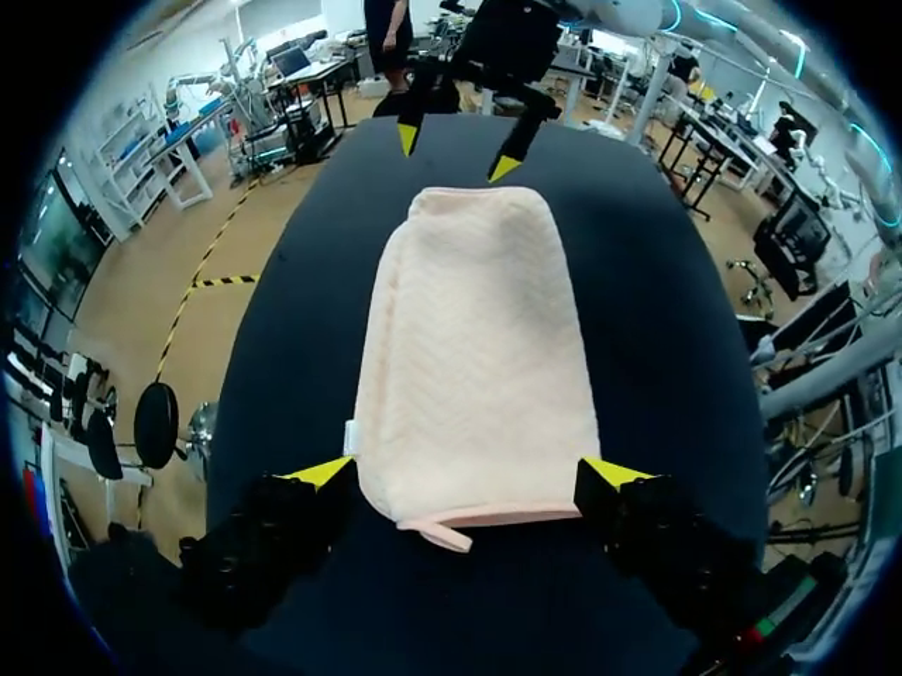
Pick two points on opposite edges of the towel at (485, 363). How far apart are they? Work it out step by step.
True size ≈ 19.7 cm
Endpoints: (360, 384), (582, 347)
Size in pixels = √((582 - 360)² + (384 - 347)²) = 225 px
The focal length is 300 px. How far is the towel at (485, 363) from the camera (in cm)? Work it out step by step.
Depth = focal length · true size / size in pixels = 300 · 19.7 / 225 = 26.3 cm
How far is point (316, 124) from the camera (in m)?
1.584
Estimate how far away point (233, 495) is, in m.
0.201
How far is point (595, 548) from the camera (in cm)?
20.0
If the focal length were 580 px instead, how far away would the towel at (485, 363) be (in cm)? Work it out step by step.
Depth = focal length · true size / size in pixels = 580 · 19.7 / 225 = 50.8 cm
